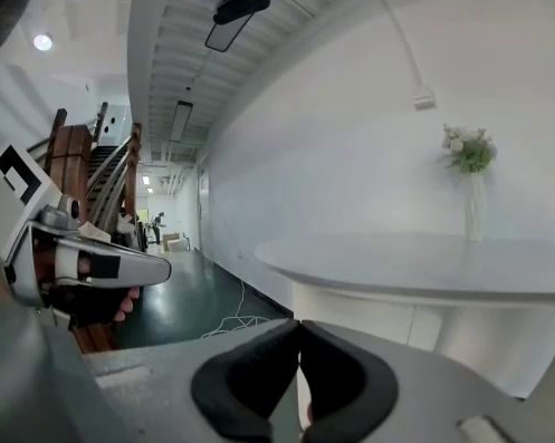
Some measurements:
How far into the scene is the surface at <208, 133>, counting from the camera? Measure in centimeters.
Answer:
306 centimeters
The surface at <208, 133> to the surface at <217, 271>, how far? Measure in centimeters.
Answer:
256 centimeters
In three-dimensional space, how far apart are the surface at <225, 306> and the surface at <258, 269>? Measure in centimeters.
Answer:
49 centimeters
please estimate depth for the surface at <183, 241>
Measure in centimeters.
Answer:
482 centimeters
Which object, the surface at <258, 269> or the surface at <426, 199>, has more distance to the camera?
Answer:
The surface at <258, 269>
Distance between the surface at <286, 261> and the surface at <183, 241> please
Measure in centimeters.
Answer:
541 centimeters
Tell me the distance from the camera to the surface at <217, 271>. Measure in centimeters.
Answer:
253 centimeters
